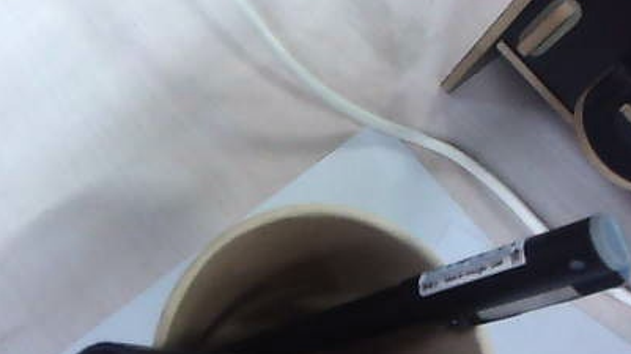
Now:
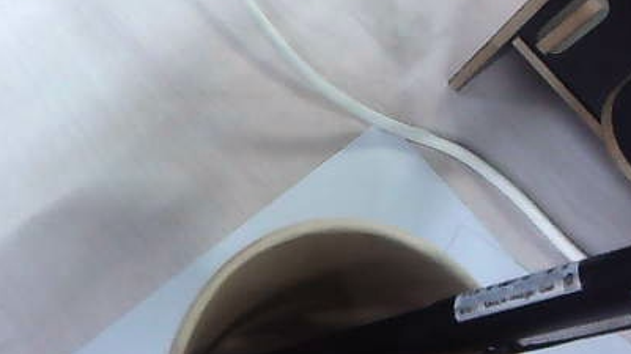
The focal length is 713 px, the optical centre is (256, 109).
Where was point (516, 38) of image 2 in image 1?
[500, 41]
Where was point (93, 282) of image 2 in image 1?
[101, 271]
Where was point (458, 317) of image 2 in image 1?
[422, 292]
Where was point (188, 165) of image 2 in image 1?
[191, 163]
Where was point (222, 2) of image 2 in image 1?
[225, 10]
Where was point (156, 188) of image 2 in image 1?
[161, 184]
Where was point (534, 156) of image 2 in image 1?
[523, 155]
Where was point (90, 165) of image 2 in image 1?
[99, 163]
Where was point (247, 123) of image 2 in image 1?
[247, 124]
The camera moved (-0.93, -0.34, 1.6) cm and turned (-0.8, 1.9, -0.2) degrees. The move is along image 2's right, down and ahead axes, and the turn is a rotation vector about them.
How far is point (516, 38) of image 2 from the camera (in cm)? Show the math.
Same point in image 1: (500, 41)
Lens distortion: small
With the camera's turn undone = (500, 41) rotated by (0.8, -1.9, 0.2) degrees = (474, 33)
Parallax in x = 474 - 516 = -42 px
Pixels from centre = 474 - 256 = 218 px
Depth = (focal length * move right - pixels from centre * move ahead) / parallax = (713 * (-0.93) - 218 * 1.6) / (-42) = (-663.09 - 348.8) / (-42) = -1011.89 / (-42) = 24.1 cm
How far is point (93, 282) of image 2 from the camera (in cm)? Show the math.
Same point in image 1: (101, 271)
Lens distortion: small
With the camera's turn undone = (101, 271) rotated by (0.8, -1.9, 0.2) degrees = (76, 261)
Parallax in y = 261 - 282 = -21 px
Pixels from centre = 261 - 109 = 152 px
Depth = (focal length * move down - pixels from centre * move ahead) / parallax = (713 * (-0.34) - 152 * 1.6) / (-21) = (-242.42 - 243.2) / (-21) = -485.62 / (-21) = 23.1 cm
